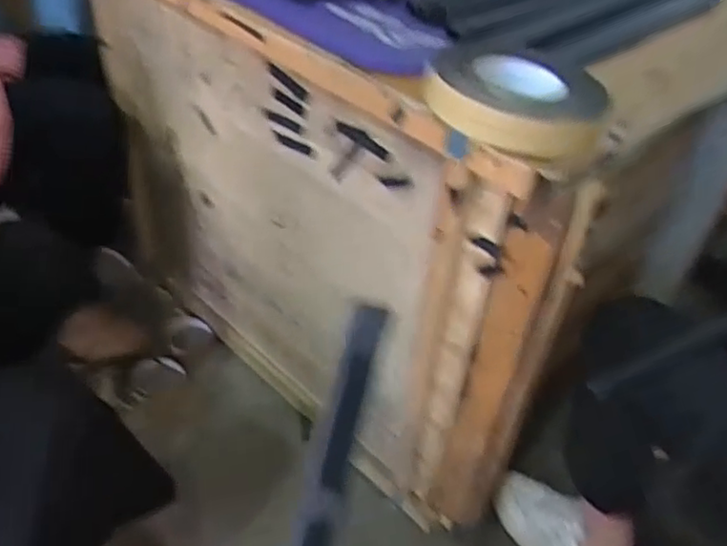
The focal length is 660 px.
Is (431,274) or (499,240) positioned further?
(431,274)

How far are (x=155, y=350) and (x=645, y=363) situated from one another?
80.8cm

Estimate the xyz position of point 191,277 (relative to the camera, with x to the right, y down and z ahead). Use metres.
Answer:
(-0.316, 0.008, 1.217)

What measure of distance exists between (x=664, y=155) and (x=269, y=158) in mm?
632

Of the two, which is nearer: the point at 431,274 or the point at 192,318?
the point at 431,274

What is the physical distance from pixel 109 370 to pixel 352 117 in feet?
2.186

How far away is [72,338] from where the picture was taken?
1070 mm

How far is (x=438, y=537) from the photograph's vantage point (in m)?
1.035

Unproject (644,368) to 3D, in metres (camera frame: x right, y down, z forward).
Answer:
(0.370, 0.126, 0.874)

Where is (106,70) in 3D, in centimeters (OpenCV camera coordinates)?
(-42.4, -33.4, 109.4)

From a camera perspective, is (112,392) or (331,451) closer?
(331,451)

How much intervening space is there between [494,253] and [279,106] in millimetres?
330

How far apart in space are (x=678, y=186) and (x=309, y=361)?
0.686 metres

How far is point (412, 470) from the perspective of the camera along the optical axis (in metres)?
0.951

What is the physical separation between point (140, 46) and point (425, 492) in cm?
80.2

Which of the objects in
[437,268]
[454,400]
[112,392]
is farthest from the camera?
[112,392]

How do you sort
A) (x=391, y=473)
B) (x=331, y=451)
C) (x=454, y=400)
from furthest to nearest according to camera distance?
1. (x=391, y=473)
2. (x=454, y=400)
3. (x=331, y=451)

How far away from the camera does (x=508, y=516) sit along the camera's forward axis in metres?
0.986

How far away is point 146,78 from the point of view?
41.43 inches

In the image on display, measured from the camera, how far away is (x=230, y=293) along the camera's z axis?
1131 mm

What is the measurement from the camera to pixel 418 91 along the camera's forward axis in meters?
0.616

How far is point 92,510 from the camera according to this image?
0.622 metres

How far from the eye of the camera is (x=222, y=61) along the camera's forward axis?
85.4 centimetres
